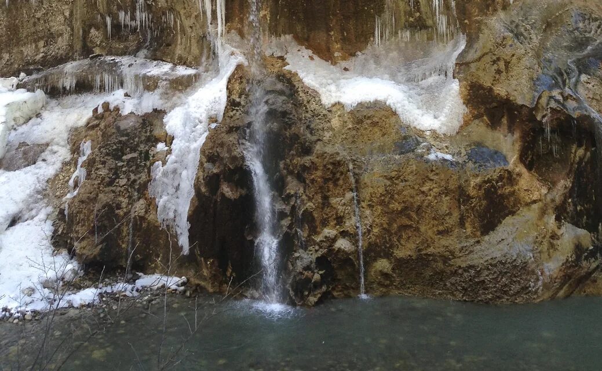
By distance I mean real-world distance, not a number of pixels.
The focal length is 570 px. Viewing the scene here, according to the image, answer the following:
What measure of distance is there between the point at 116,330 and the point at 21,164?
3.97 meters

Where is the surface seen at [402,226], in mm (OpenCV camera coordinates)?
(1250, 511, 7031)

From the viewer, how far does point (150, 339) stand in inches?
231

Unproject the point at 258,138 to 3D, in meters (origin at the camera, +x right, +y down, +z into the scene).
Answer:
(-0.57, -0.62, 7.54)

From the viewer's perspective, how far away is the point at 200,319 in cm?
625

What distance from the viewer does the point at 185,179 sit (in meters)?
7.67

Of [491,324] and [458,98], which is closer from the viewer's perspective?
[491,324]

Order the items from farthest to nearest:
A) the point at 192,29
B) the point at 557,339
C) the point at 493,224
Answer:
the point at 192,29 > the point at 493,224 > the point at 557,339

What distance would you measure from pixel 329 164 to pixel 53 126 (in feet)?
15.7

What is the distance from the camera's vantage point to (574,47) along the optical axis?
7684 mm

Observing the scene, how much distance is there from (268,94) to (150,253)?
2.69 m

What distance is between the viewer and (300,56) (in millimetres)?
8547

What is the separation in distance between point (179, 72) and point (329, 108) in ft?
8.50

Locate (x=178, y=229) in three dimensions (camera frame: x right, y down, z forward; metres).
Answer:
(-1.62, 0.59, 7.56)

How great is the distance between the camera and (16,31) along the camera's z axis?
10531mm

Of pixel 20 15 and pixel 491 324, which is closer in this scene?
pixel 491 324

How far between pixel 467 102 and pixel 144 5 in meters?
5.56

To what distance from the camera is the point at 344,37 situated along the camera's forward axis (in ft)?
28.4

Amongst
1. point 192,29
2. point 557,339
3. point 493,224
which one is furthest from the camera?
point 192,29

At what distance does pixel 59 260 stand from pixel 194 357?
3.19 metres

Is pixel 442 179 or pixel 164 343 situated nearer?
pixel 164 343

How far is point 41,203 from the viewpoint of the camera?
820 centimetres

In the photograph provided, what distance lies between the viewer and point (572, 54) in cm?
763
